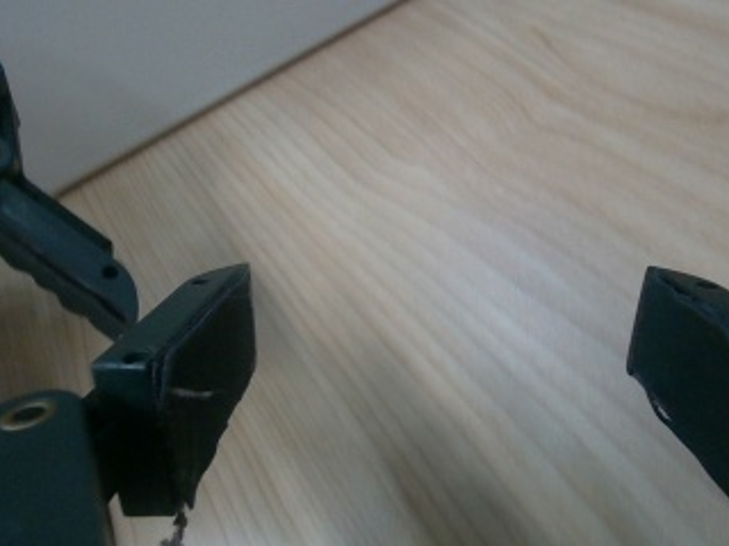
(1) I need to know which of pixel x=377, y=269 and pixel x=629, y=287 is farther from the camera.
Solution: I'd go with pixel x=377, y=269.
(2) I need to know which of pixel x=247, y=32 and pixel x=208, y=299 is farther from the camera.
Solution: I'd go with pixel x=247, y=32.
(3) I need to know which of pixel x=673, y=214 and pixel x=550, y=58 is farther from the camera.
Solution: I'd go with pixel x=550, y=58.
